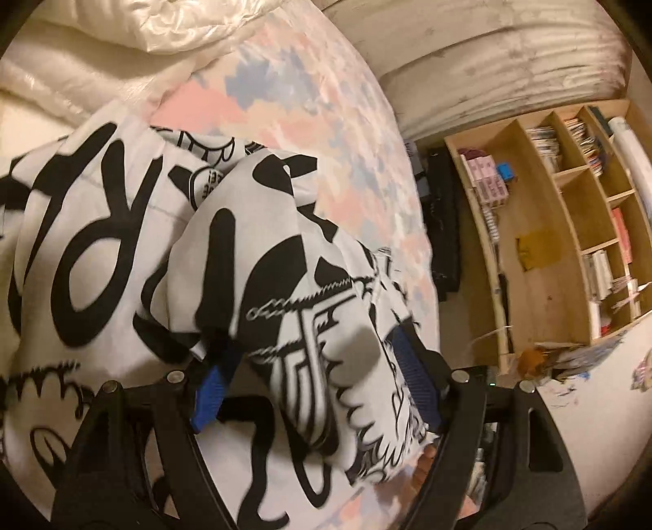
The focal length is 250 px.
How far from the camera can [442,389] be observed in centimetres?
6.9

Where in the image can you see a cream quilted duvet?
[102,49]

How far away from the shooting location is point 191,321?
90 millimetres

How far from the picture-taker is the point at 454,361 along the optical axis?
1321mm

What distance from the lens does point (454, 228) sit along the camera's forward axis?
130.3 centimetres

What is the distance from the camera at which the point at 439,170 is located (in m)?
1.380

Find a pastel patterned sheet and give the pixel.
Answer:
(326, 122)

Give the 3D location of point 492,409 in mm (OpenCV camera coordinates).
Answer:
(54, 48, 57)

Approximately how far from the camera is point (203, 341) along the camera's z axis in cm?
9.2

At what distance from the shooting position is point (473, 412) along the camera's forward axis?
0.054 meters

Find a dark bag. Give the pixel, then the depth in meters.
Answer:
[444,228], 1.330 meters

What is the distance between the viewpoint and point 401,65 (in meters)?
1.068

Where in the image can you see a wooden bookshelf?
[571,224]
